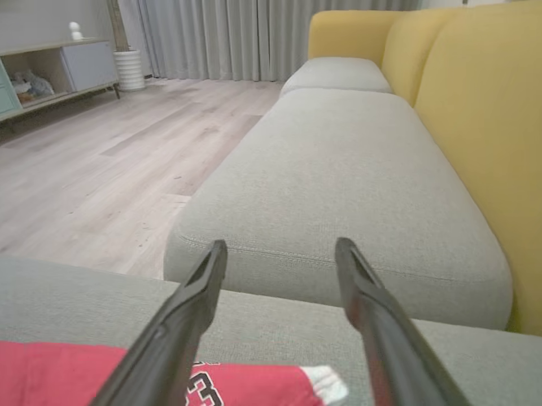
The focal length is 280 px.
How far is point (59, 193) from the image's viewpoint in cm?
122.9

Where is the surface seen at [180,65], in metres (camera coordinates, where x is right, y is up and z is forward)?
(-1.084, 1.642, 3.461)

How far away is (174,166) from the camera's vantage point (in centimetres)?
144.2

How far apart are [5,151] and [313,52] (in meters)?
2.287

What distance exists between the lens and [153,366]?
0.058 metres

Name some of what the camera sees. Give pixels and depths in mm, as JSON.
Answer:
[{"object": "yellow backrest", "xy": [536, 141], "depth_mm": 423}]

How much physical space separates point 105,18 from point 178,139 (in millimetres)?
1927

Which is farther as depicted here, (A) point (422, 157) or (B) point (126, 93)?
(B) point (126, 93)

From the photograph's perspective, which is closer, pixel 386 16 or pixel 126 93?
pixel 386 16

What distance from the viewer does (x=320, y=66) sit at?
185.9 cm

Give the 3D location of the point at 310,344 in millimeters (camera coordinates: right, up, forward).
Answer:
(36, -131, 246)

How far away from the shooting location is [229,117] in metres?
2.135

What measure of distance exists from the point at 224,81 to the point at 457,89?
2.970m

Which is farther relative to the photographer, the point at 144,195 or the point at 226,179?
the point at 144,195

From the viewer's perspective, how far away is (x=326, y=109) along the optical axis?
0.928 m

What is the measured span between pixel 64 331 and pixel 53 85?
105.40 inches

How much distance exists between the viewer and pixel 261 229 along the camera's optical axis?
43.4 centimetres

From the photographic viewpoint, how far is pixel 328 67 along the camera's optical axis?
179.8 centimetres
